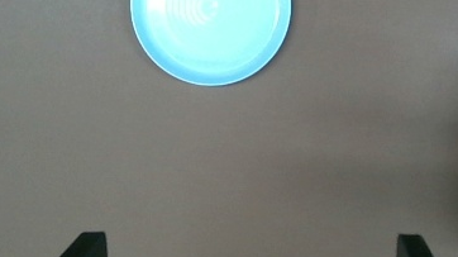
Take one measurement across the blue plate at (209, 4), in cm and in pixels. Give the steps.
Real size ≈ 18.4 cm
Edge pixels: (130, 5), (290, 5)
Apparent size = 290 - 130 = 160 px
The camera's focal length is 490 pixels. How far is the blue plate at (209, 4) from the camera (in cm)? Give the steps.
Distance from the camera = focal length * real size / apparent size = 490 * 18.4 / 160 = 56.4 cm
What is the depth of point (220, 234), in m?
0.600
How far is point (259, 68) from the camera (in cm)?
57.9
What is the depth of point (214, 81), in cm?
57.7
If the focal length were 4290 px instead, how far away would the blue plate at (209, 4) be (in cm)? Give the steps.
Distance from the camera = focal length * real size / apparent size = 4290 * 18.4 / 160 = 493.4 cm
